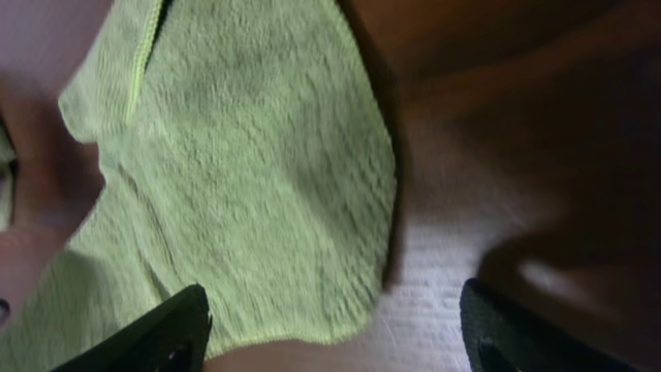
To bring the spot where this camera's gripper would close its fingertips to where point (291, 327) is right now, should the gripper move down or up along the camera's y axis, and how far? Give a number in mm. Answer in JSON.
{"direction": "down", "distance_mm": 24}

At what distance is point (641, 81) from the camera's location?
0.217 ft

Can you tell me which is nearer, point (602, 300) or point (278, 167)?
point (602, 300)

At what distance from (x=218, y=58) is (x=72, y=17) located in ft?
0.493

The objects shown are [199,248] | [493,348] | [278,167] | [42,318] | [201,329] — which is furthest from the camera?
[42,318]

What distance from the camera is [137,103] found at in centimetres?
14.8

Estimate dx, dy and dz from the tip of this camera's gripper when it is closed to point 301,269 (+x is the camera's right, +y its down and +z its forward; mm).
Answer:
(-10, -2, 34)

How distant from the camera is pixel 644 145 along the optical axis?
6.8cm

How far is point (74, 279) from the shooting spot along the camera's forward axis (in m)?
0.209

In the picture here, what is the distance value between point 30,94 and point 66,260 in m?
0.167

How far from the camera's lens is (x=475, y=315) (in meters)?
0.079

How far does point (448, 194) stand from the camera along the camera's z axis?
9.3 centimetres

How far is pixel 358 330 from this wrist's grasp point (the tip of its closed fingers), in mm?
25

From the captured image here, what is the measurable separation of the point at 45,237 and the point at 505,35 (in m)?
0.437

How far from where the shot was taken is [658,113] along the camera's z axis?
66mm

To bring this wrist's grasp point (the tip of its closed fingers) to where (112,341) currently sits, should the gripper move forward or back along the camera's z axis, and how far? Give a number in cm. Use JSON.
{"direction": "back", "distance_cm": 3.0}

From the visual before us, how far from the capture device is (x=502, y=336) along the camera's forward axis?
6.7 cm

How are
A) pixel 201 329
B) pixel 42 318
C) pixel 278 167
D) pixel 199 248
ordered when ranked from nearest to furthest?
pixel 201 329 < pixel 278 167 < pixel 199 248 < pixel 42 318

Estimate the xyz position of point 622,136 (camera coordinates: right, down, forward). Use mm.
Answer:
(62, -10, 70)

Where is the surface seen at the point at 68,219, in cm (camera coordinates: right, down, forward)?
(-22.8, 3.1, 29.2)

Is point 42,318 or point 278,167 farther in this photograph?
point 42,318

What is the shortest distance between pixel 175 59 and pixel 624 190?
14.7 cm

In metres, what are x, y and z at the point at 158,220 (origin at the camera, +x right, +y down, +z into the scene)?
(-0.085, 0.018, 0.168)

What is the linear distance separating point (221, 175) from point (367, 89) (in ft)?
0.241

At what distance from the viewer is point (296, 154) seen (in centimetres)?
12.0

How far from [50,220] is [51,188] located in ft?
0.142
